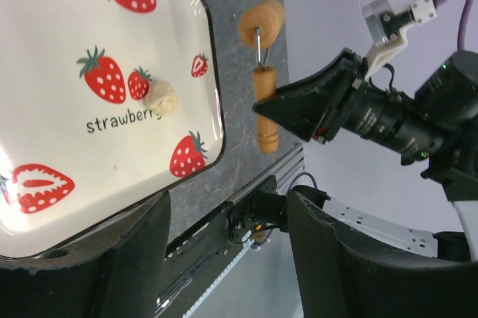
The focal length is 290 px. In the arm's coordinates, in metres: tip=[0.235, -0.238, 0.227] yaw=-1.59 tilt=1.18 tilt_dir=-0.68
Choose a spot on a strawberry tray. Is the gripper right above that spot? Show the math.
Strawberry tray: pixel (63, 152)
Spot straight below the gripper: (40, 171)
Gap right in the image ~ 0.022 m
Gap up in the image ~ 0.016 m
Image right, in the arm's axes = (cos(yaw), sin(yaw)) = (cos(-1.59), sin(-1.59)) = (-0.019, -1.000)
Image up, in the arm's axes = (-sin(yaw), cos(yaw)) = (1.000, -0.019)
Move = gap right * image right + gap up * image up = 0.022 * (-0.019, -1.000) + 0.016 * (1.000, -0.019) = (0.016, -0.022) m
Goal = tip + move = (0.235, -0.238) + (0.016, -0.022) = (0.251, -0.260) m
Distance to move = sqrt(0.016**2 + (-0.022)**2) = 0.027 m
Lined up (within 0.02 m)? 0.027 >= 0.02, so no
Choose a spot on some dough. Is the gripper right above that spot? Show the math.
Dough: pixel (160, 99)
Spot straight below the gripper: (40, 171)
Gap right in the image ~ 0.123 m
Gap up in the image ~ 0.080 m
Image right, in the arm's axes = (cos(yaw), sin(yaw)) = (cos(-1.59), sin(-1.59)) = (-0.019, -1.000)
Image up, in the arm's axes = (-sin(yaw), cos(yaw)) = (1.000, -0.019)
Move = gap right * image right + gap up * image up = 0.123 * (-0.019, -1.000) + 0.080 * (1.000, -0.019) = (0.078, -0.125) m
Goal = tip + move = (0.235, -0.238) + (0.078, -0.125) = (0.313, -0.363) m
Distance to move = sqrt(0.078**2 + (-0.125)**2) = 0.147 m
Lined up (within 0.02 m)? 0.147 >= 0.02, so no
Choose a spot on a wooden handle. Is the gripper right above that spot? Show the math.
Wooden handle: pixel (264, 16)
Spot straight below the gripper: (40, 171)
Gap right in the image ~ 0.144 m
Gap up in the image ~ 0.155 m
Image right, in the arm's axes = (cos(yaw), sin(yaw)) = (cos(-1.59), sin(-1.59)) = (-0.019, -1.000)
Image up, in the arm's axes = (-sin(yaw), cos(yaw)) = (1.000, -0.019)
Move = gap right * image right + gap up * image up = 0.144 * (-0.019, -1.000) + 0.155 * (1.000, -0.019) = (0.152, -0.147) m
Goal = tip + move = (0.235, -0.238) + (0.152, -0.147) = (0.387, -0.385) m
Distance to move = sqrt(0.152**2 + (-0.147)**2) = 0.211 m
Lined up (within 0.02 m)? 0.211 >= 0.02, so no
